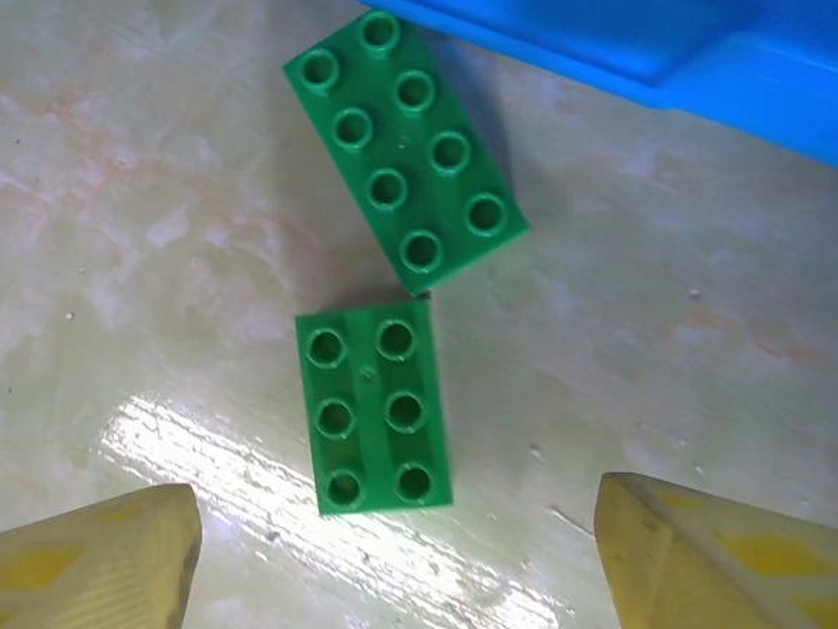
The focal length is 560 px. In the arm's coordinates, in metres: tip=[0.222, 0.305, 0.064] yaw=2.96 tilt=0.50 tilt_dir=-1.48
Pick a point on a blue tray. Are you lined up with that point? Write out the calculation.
Blue tray: pixel (719, 32)
Where the gripper would land: (417, 455)
Error right in the picture ≈ 0.054 m
Error up in the picture ≈ 0.076 m
Picture right, in the arm's axes = (cos(yaw), sin(yaw)) = (cos(2.96), sin(2.96)) = (-0.984, 0.181)
Picture up, in the arm's axes = (-sin(yaw), cos(yaw)) = (-0.181, -0.984)
Move = error right * picture right + error up * picture up = 0.054 * (-0.984, 0.181) + 0.076 * (-0.181, -0.984) = (-0.067, -0.065) m
Goal = tip + move = (0.222, 0.305) + (-0.067, -0.065) = (0.155, 0.240) m
Distance to move = sqrt((-0.067)^2 + (-0.065)^2) = 0.093 m
Lined up (within 0.02 m)? 0.093 >= 0.02, so no
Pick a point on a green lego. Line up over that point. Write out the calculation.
Green lego: pixel (426, 181)
Where the gripper would land: (417, 455)
Error right in the picture ≈ 0.004 m
Error up in the picture ≈ 0.062 m
Picture right, in the arm's axes = (cos(yaw), sin(yaw)) = (cos(2.96), sin(2.96)) = (-0.984, 0.181)
Picture up, in the arm's axes = (-sin(yaw), cos(yaw)) = (-0.181, -0.984)
Move = error right * picture right + error up * picture up = 0.004 * (-0.984, 0.181) + 0.062 * (-0.181, -0.984) = (-0.015, -0.060) m
Goal = tip + move = (0.222, 0.305) + (-0.015, -0.060) = (0.207, 0.245) m
Distance to move = sqrt((-0.015)^2 + (-0.060)^2) = 0.062 m
Already lined up (within 0.02 m)? 0.062 >= 0.02, so no
